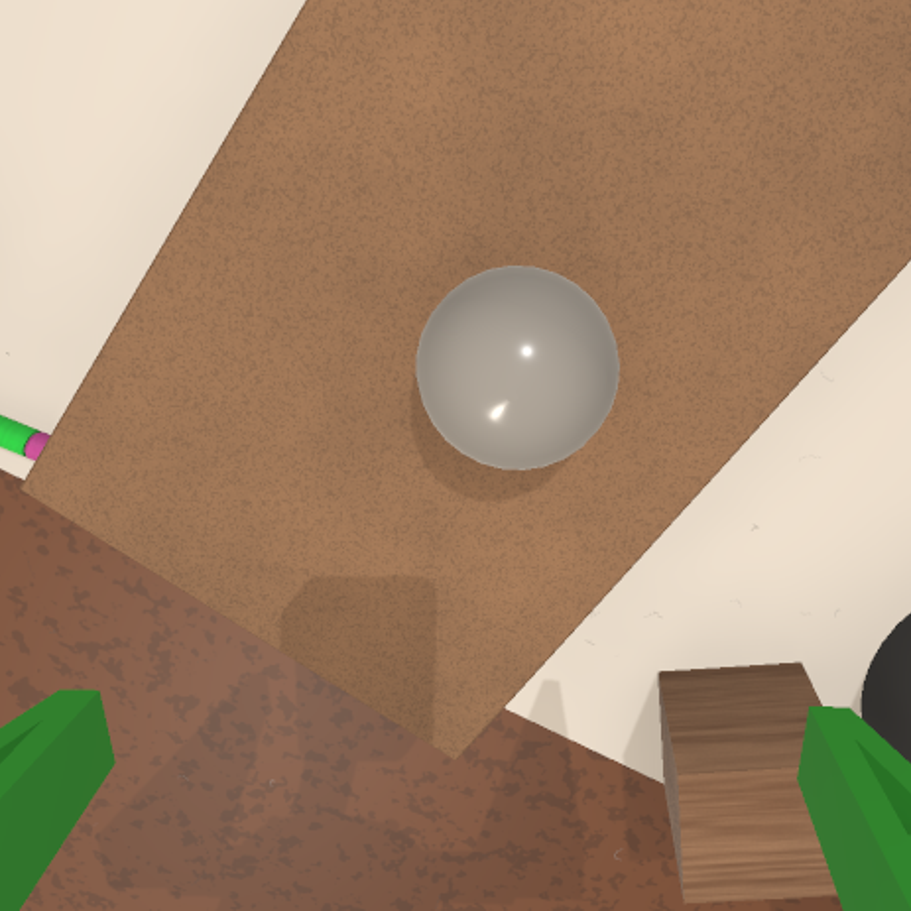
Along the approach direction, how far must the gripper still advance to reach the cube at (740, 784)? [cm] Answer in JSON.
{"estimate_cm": 8.9}

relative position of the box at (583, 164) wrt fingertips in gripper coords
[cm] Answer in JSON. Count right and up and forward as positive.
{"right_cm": 1.8, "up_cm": 6.0, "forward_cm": 10.4}

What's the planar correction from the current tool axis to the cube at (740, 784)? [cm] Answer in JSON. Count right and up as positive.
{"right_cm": 6.1, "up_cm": -9.4}

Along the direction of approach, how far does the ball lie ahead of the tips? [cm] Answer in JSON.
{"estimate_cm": 6.3}

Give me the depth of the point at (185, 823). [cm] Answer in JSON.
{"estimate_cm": 27.6}

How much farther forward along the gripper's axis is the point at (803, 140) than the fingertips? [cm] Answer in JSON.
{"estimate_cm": 10.4}

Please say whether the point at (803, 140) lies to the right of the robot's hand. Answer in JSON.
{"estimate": true}

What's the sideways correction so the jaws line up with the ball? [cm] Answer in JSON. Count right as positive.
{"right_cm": 0.5}

